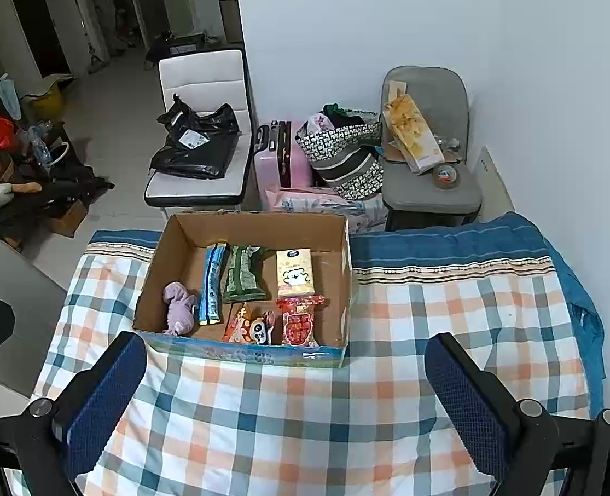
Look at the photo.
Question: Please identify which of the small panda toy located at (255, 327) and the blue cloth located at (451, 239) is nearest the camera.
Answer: The small panda toy

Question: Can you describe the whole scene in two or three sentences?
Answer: An open cardboard box holding a purple soft toy and several colorful packets sits on a surface covered with a checked cloth. Behind it are two chairs with items on them, with a pink suitcase and a patterned bag between them. Dark gripper jaws are visible at the lower left and lower right.

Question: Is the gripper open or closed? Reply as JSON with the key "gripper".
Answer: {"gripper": "open"}

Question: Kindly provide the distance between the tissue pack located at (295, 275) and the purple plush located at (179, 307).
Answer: Roughly 220 mm

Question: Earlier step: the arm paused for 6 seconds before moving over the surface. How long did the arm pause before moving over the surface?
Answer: The arm paused for 6 seconds.

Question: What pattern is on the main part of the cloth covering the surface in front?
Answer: It has a checked plaid pattern.

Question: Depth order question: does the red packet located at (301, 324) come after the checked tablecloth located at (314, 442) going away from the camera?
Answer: Yep

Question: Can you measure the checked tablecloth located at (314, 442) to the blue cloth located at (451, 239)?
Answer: Roughly 494 mm

